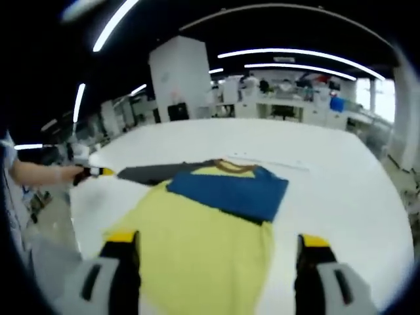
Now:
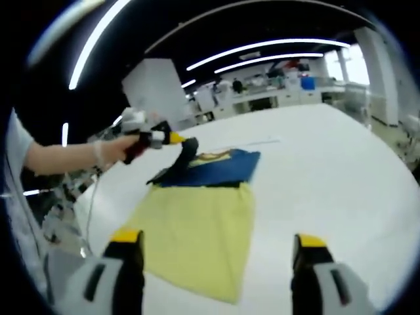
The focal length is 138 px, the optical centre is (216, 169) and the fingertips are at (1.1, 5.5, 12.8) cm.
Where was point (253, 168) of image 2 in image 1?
[279, 203]
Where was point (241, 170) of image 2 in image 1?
[266, 204]
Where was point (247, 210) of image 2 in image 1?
[265, 258]
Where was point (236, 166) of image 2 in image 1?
[260, 195]
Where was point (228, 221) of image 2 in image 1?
[241, 264]
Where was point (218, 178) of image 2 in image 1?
[238, 205]
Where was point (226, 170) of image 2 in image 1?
[247, 198]
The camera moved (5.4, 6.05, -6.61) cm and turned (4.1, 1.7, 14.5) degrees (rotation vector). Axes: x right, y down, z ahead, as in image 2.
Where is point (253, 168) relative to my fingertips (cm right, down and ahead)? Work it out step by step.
In image 1: (279, 203)
Lens distortion: too large to triangulate
Estimated depth ≈ 34.8 cm
Right of the camera ≈ 9.6 cm
Down from the camera ≈ -0.3 cm
Offset = (right, down, depth) - fingertips = (9.6, -0.3, 34.8) - (1.1, 5.5, 12.8) = (8.5, -5.8, 22.0) cm
If I closed now, would that point be between the fingertips? no
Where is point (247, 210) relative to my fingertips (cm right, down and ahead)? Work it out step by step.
In image 1: (265, 258)
Lens distortion: too large to triangulate
Estimated depth ≈ 24.8 cm
Right of the camera ≈ 5.7 cm
Down from the camera ≈ 7.7 cm
Offset = (right, down, depth) - fingertips = (5.7, 7.7, 24.8) - (1.1, 5.5, 12.8) = (4.6, 2.2, 12.0) cm
If I closed now, would that point be between the fingertips? no
